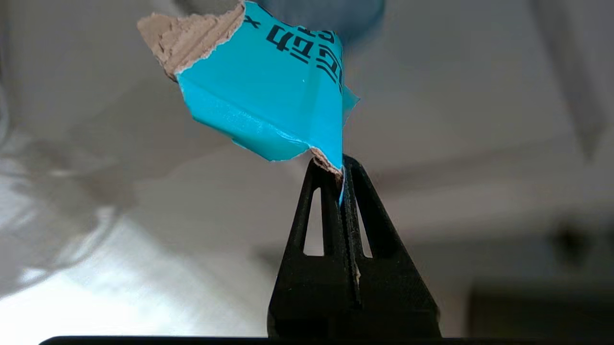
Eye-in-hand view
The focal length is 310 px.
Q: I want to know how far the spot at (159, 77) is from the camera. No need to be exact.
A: 23 centimetres
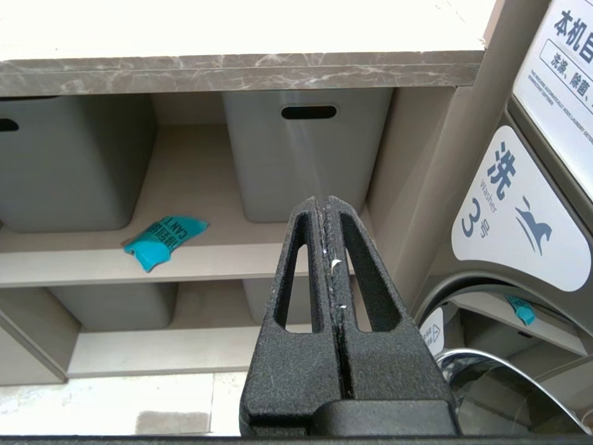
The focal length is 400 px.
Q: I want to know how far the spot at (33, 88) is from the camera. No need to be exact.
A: 36 centimetres
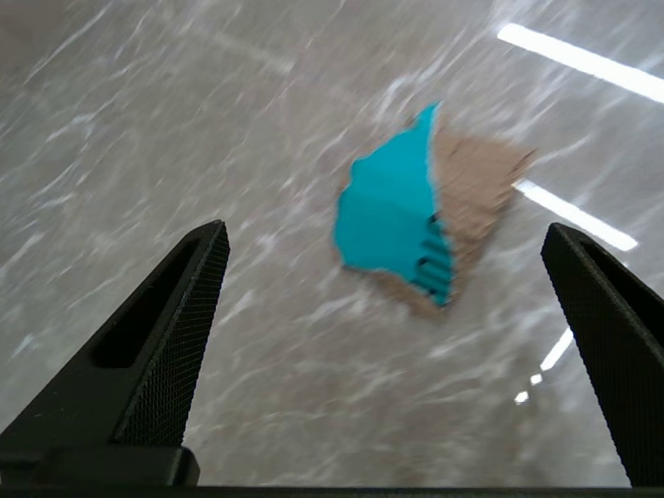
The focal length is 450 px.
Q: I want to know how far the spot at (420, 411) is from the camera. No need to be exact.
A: 20 centimetres
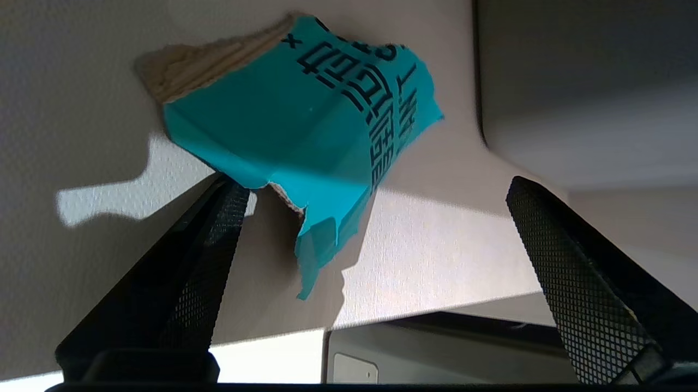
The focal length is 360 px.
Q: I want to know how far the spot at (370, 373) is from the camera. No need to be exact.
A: 57 centimetres
